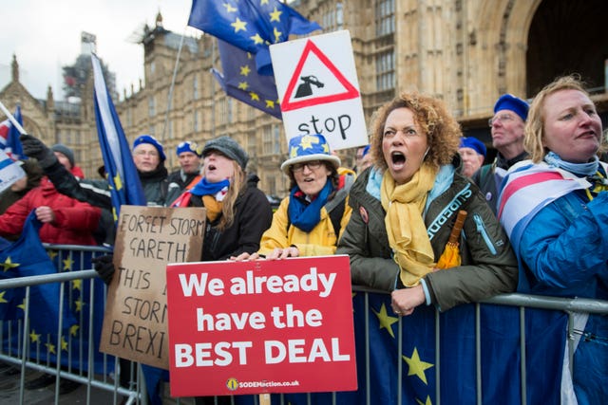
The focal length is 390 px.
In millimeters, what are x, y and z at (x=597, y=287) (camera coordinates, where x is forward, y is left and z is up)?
(1744, -1327, -387)

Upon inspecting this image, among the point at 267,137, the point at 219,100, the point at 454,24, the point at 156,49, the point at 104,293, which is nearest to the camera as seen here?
the point at 104,293

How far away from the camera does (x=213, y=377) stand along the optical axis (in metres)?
1.80

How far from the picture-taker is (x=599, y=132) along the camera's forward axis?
1789 millimetres

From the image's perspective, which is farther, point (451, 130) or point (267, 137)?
point (267, 137)

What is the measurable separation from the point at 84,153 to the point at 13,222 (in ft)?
216

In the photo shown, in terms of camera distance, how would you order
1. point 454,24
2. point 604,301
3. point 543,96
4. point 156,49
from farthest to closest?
1. point 156,49
2. point 454,24
3. point 543,96
4. point 604,301

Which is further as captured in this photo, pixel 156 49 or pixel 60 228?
pixel 156 49

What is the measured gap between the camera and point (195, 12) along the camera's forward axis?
430cm

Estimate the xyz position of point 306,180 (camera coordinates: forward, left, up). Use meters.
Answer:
(2.51, -0.02, 0.14)

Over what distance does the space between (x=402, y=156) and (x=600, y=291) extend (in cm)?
109

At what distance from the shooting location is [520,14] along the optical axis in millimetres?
14633

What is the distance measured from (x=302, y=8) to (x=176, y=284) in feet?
101

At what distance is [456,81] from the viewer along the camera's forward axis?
16.1 meters

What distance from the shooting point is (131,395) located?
107 inches

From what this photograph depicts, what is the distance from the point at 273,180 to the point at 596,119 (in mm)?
29042

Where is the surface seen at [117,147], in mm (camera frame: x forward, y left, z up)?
(3109, 1506, 445)

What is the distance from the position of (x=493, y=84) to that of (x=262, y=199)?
15080 millimetres

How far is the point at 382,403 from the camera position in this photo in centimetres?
201

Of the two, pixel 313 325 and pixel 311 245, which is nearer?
pixel 313 325

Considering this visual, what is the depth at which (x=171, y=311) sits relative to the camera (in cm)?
182

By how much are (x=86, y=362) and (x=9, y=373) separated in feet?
2.76

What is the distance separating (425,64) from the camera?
56.1 feet
